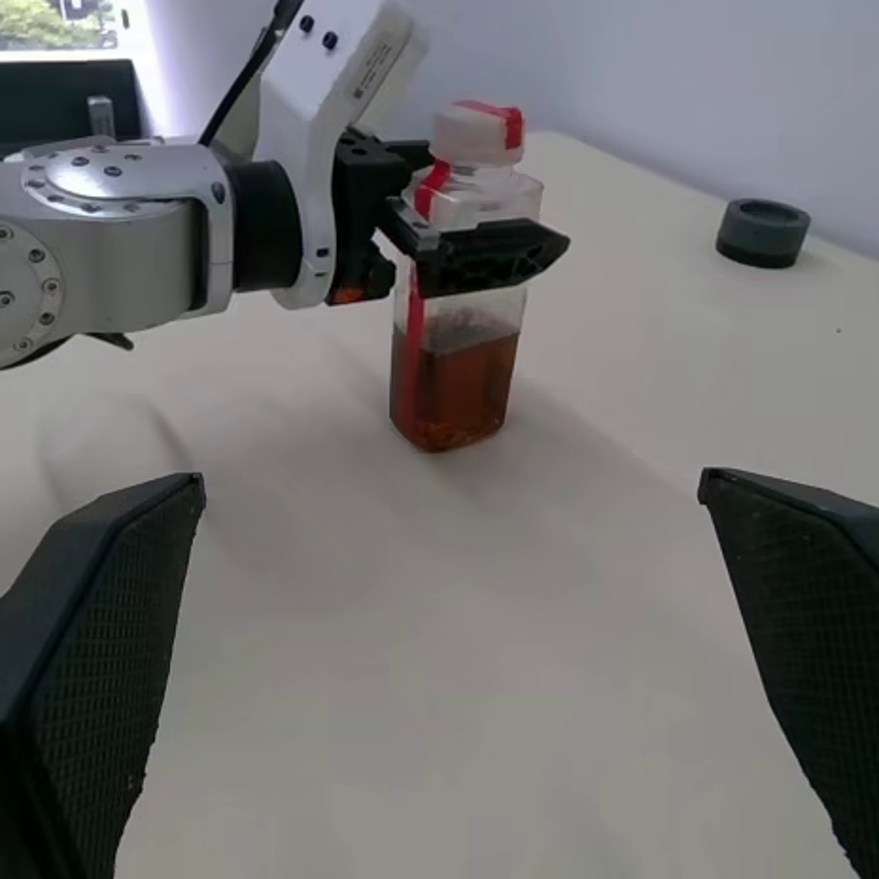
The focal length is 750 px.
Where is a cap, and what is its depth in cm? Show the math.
Location: (475, 131)
Endpoints: (434, 130), (523, 135)
Span in the image = √((523 − 434)² + (135 − 130)²) = 89 px
Physical span ≈ 3.8 cm
Depth = focal length × physical span ÷ span in the image = 750 × 3.8 ÷ 89 = 32.0 cm
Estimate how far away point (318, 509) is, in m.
0.35
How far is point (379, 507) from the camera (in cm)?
35.4
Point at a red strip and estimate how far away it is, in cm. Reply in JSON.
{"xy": [509, 114], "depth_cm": 31.4}
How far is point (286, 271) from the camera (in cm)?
30.3
